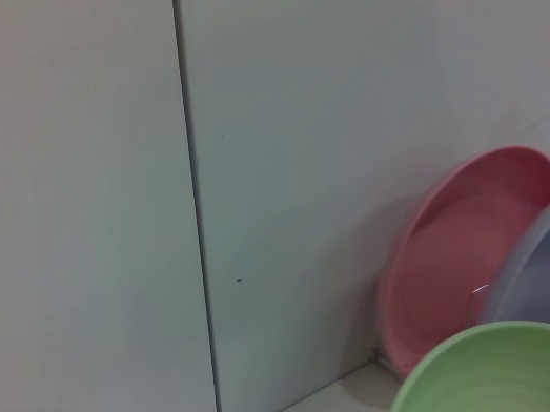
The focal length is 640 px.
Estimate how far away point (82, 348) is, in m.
0.39
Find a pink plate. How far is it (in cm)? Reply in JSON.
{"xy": [450, 249], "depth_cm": 49.3}
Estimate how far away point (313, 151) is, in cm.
43.1
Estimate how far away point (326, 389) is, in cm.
53.6
